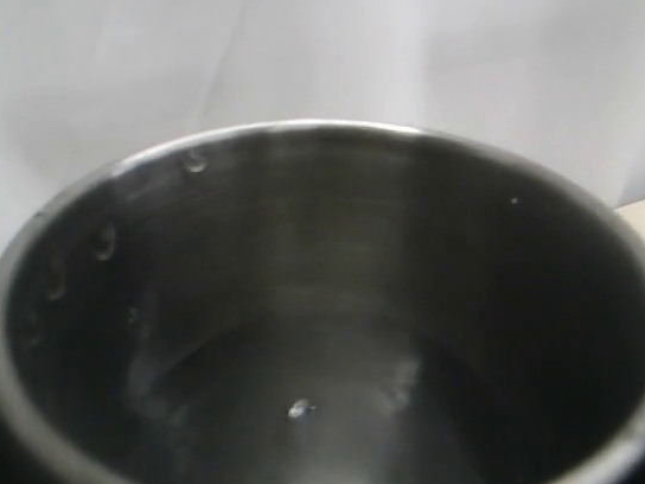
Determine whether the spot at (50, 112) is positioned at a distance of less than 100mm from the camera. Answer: No
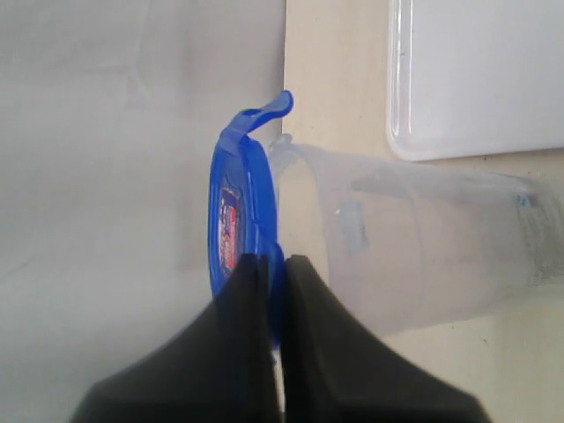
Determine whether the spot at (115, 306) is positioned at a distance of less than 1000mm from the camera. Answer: Yes
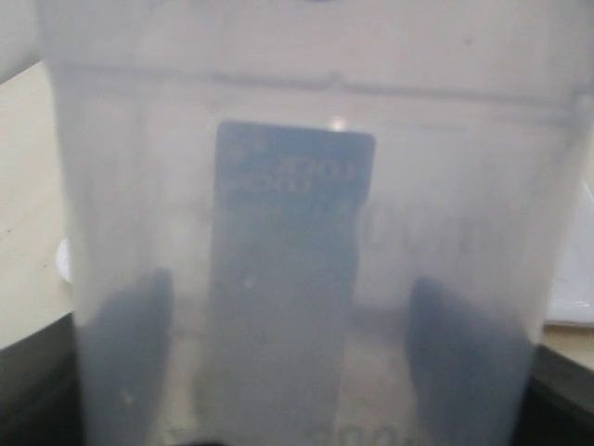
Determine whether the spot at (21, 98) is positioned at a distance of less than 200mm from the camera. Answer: No
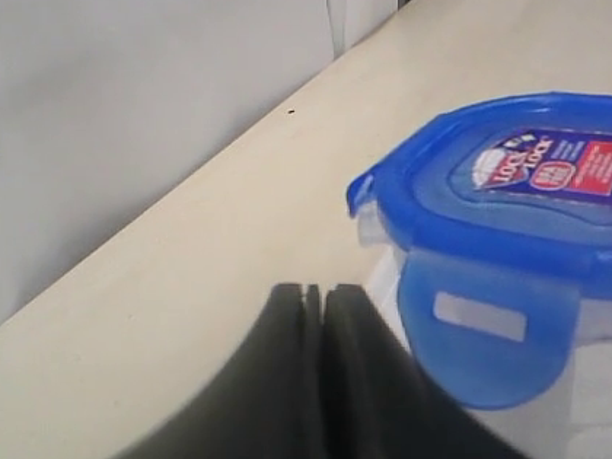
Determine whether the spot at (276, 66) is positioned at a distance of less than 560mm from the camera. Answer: No
